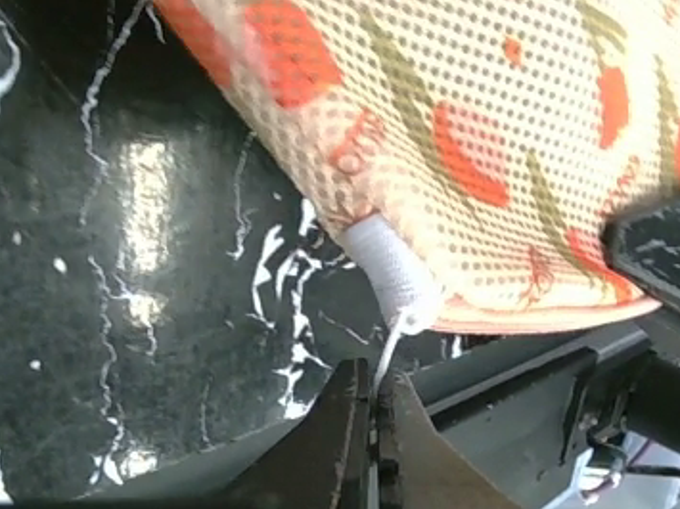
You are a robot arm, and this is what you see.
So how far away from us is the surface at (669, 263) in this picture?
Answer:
18.9 centimetres
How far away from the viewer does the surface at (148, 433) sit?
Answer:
25.6 centimetres
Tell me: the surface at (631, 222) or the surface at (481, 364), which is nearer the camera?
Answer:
the surface at (631, 222)
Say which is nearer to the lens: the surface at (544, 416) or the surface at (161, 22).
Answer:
the surface at (161, 22)
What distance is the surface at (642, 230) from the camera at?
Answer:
18.6 centimetres
